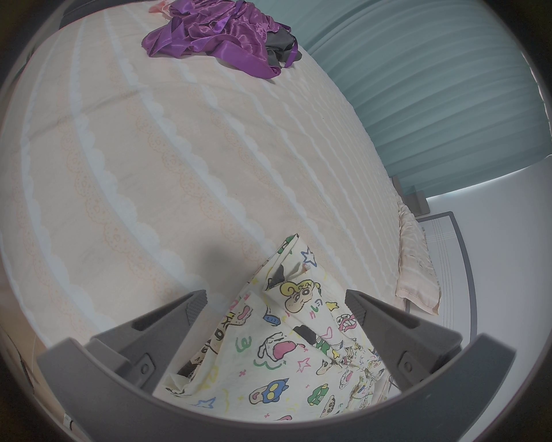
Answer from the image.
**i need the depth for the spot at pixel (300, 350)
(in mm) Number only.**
139

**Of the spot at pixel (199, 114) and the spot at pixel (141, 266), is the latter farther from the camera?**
No.

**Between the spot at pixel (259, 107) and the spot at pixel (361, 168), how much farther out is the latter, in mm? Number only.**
257

